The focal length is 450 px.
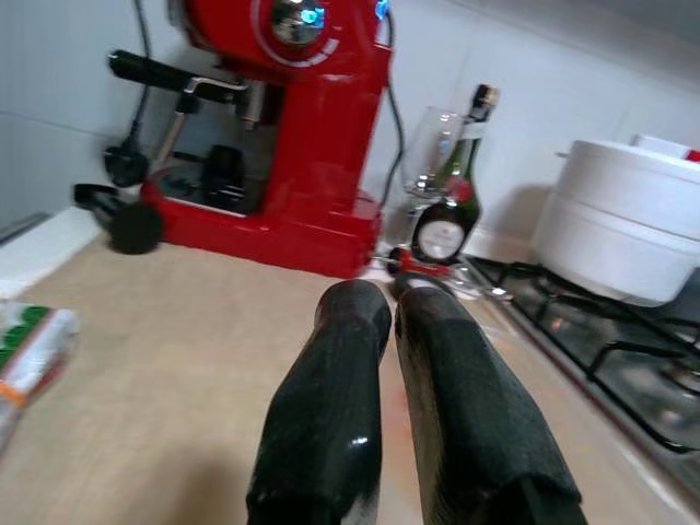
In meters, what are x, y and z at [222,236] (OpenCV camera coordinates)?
(-0.131, -0.026, 0.450)

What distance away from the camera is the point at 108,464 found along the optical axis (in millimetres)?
202

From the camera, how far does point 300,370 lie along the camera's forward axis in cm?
6.7

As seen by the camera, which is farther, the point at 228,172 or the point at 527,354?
the point at 228,172

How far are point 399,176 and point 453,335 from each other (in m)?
0.515

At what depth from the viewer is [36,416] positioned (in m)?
0.215

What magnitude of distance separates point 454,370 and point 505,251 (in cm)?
70.0

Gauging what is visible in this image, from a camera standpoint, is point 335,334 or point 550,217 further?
point 550,217

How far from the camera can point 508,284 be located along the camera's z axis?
1.941 feet

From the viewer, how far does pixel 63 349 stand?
0.774ft

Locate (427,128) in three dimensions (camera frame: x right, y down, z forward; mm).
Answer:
(90, -161, 535)

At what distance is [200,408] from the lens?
0.248 meters

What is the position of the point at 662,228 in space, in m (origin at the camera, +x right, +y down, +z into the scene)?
(0.354, -0.039, 0.506)

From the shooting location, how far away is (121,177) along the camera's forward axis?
1.549 feet

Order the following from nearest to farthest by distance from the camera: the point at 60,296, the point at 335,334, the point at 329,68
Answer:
the point at 335,334 < the point at 60,296 < the point at 329,68

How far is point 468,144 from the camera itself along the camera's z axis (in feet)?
1.934

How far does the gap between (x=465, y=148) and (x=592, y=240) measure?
0.640 ft

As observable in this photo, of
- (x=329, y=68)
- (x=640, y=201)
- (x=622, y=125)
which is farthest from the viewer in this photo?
(x=622, y=125)

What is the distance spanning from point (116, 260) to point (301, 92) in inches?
8.80

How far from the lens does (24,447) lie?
199mm

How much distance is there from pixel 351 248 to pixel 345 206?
0.047 meters

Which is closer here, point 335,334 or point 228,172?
point 335,334

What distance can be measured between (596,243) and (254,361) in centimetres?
43.9
